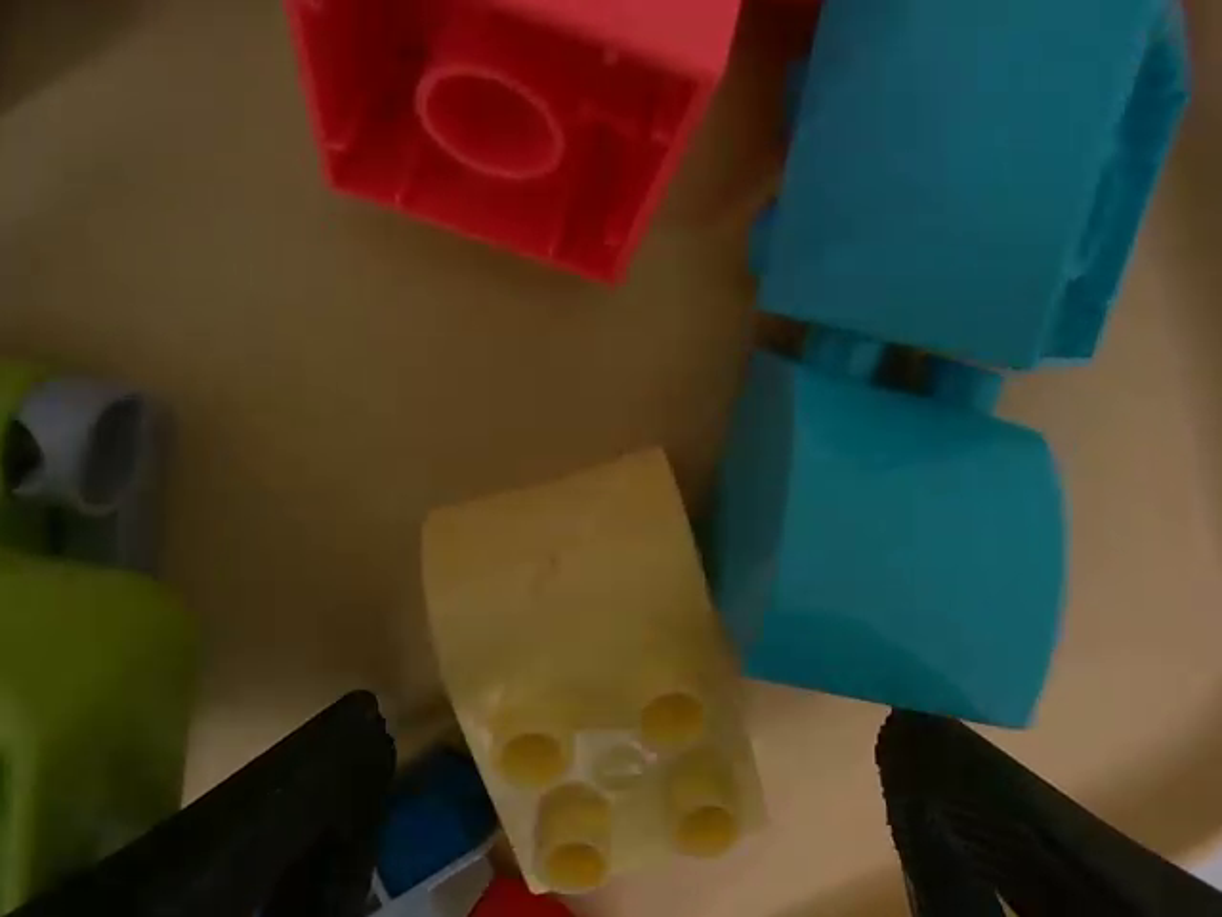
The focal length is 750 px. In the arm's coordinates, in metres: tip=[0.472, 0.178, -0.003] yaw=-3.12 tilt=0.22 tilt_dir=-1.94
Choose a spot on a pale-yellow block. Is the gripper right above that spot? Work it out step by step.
Pale-yellow block: at (594, 660)
Where the gripper would land: (631, 736)
Gap right in the picture ≈ -0.005 m
Gap up in the picture ≈ 0.014 m
Picture right, in the arm's axes = (cos(yaw), sin(yaw)) = (cos(-3.12), sin(-3.12)) = (-1.000, -0.022)
Picture up, in the arm's axes = (-sin(yaw), cos(yaw)) = (0.022, -1.000)
Move = gap right × picture right + gap up × picture up = -0.005 × (-1.000, -0.022) + 0.014 × (0.022, -1.000) = (0.005, -0.014) m
Goal = tip + move = (0.472, 0.178) + (0.005, -0.014) = (0.477, 0.164) m
Distance to move = √(0.005² + (-0.014)²) = 0.015 m
Lined up (within 0.02 m)? 0.015 < 0.02, so yes
